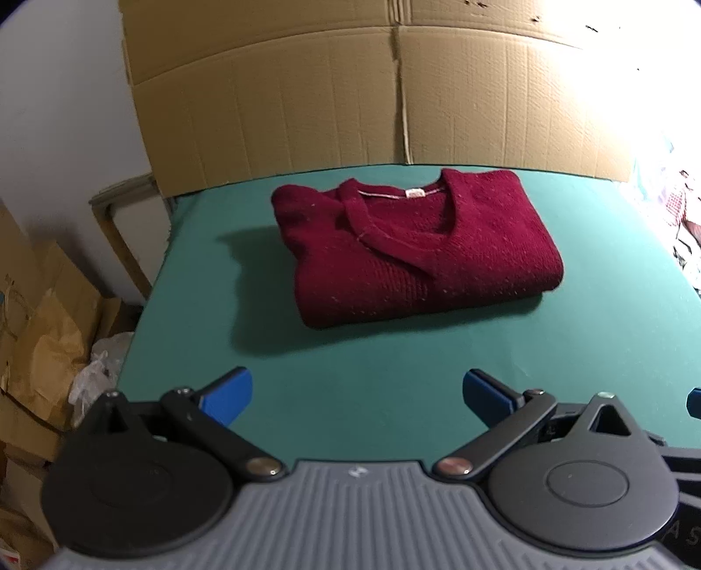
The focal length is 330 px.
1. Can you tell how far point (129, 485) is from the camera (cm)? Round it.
~5 cm
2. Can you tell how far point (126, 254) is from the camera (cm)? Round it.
~69 cm
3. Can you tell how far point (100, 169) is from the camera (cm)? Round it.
~54 cm
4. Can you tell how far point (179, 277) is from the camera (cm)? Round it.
~38 cm
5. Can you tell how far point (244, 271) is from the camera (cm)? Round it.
~38 cm
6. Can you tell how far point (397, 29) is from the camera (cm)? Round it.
~37 cm
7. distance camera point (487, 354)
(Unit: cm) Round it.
~29 cm
